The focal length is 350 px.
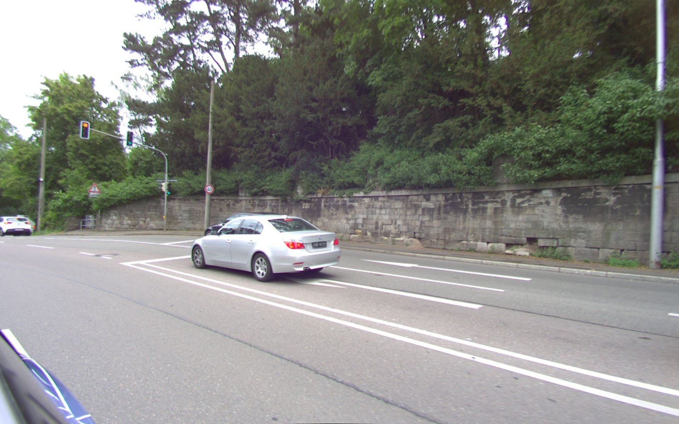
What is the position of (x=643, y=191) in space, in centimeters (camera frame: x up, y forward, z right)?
(47, 888, 778)

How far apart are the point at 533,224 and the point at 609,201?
6.39ft

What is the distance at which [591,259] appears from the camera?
9556 mm

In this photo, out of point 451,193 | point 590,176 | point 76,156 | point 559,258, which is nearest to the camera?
point 590,176

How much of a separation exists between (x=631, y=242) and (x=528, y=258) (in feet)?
7.86

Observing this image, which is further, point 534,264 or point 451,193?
point 451,193

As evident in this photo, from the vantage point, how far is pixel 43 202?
31.3 m

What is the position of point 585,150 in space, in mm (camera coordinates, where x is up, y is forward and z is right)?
(1553, 9298, 6621)

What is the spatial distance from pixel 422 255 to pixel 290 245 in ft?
18.6

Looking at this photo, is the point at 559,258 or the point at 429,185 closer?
the point at 559,258

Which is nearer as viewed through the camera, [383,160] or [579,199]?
[579,199]

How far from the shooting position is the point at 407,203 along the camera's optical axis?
1401 cm

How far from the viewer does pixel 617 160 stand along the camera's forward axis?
8896mm

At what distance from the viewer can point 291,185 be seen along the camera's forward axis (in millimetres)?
19689

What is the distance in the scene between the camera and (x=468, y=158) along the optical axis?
12.0 meters

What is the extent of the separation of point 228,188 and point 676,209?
21.0m

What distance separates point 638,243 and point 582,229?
123cm

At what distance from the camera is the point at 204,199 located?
24.7 meters

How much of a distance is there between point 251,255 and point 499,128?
9.51 meters

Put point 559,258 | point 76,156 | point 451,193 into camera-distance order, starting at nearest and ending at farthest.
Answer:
point 559,258, point 451,193, point 76,156

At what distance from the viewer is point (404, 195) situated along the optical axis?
14176 millimetres

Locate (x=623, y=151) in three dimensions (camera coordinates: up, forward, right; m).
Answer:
(1.49, 9.12, 7.46)

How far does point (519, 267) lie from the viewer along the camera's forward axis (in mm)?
9409
